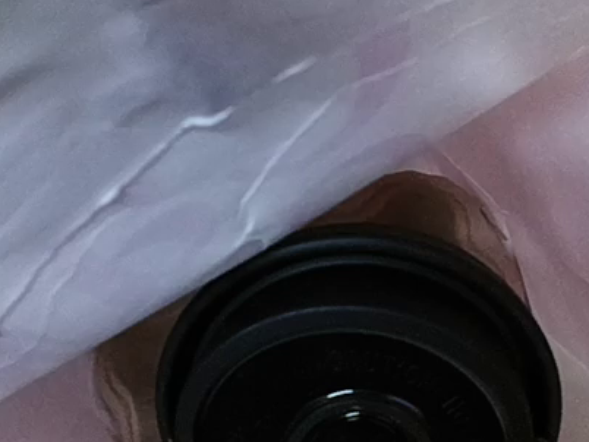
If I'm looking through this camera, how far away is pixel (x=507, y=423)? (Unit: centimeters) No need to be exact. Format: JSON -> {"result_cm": 8}
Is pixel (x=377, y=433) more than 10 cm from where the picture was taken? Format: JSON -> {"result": false}
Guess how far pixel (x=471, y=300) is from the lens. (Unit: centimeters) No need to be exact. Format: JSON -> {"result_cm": 9}
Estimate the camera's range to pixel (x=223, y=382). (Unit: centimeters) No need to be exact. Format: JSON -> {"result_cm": 9}
